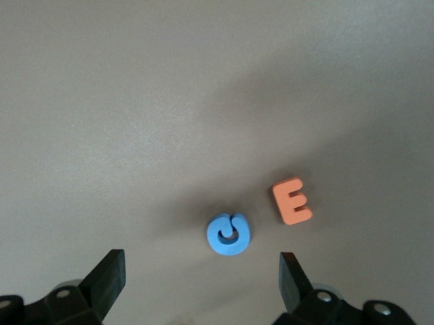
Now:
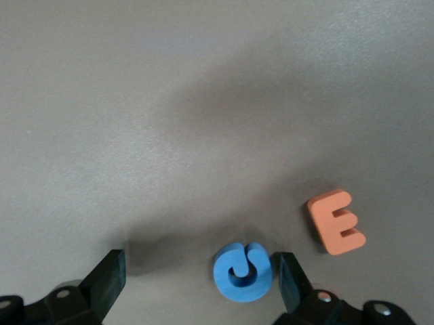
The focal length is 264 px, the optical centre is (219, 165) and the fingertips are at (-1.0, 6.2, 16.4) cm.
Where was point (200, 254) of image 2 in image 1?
[197, 220]
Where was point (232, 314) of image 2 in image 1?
[220, 264]
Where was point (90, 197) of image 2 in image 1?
[115, 175]
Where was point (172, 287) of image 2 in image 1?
[175, 243]
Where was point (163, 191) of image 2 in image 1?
[168, 173]
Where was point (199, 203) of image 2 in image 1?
[194, 182]
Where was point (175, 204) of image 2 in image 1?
[177, 182]
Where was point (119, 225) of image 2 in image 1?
[135, 196]
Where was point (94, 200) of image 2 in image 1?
[118, 177]
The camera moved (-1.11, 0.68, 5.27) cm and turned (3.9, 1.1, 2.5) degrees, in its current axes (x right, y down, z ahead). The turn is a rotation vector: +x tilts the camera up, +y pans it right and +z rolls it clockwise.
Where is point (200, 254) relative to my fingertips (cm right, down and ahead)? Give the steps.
Match in image 1: (197, 220)
Lens distortion: small
With the camera's turn undone = (197, 220) rotated by (-3.9, -1.1, -2.5) degrees = (194, 240)
Parallax in y = 240 - 254 = -14 px
Pixels from centre = 240 - 165 = 75 px
Depth = (focal length * move down - pixels from centre * move ahead) / parallax = (264 * 0.68 - 75 * 5.27) / (-14) = (179.52 - 395.25) / (-14) = -215.73 / (-14) = 15.4 cm
Right of the camera = (x - centre x) * depth / focal length = (200 - 219) * 15.4 / 264 = -1.1 cm
Down from the camera = (y - centre y) * depth / focal length = (254 - 165) * 15.4 / 264 = 5.2 cm
Offset = (right, down, depth) - fingertips = (-1.1, 5.2, 15.4) - (-1.0, 6.2, 16.4) = (-0.1, -1.0, -1.0) cm
Would the fingertips close on that exact spot? maybe
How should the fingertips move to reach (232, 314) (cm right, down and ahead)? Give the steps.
Match in image 1: (220, 264)
Lens distortion: small
With the camera's turn undone = (220, 264) rotated by (-3.9, -1.1, -2.5) degrees = (220, 285)
Parallax in y = 285 - 314 = -29 px
Pixels from centre = 285 - 165 = 120 px
Depth = (focal length * move down - pixels from centre * move ahead) / parallax = (264 * 0.68 - 120 * 5.27) / (-29) = (179.52 - 632.4) / (-29) = -452.88 / (-29) = 15.6 cm
Right of the camera = (x - centre x) * depth / focal length = (232 - 219) * 15.6 / 264 = 0.8 cm
Down from the camera = (y - centre y) * depth / focal length = (314 - 165) * 15.6 / 264 = 8.8 cm
Offset = (right, down, depth) - fingertips = (0.8, 8.8, 15.6) - (-1.0, 6.2, 16.4) = (1.8, 2.6, -0.8) cm
Would the fingertips close on that exact spot? no
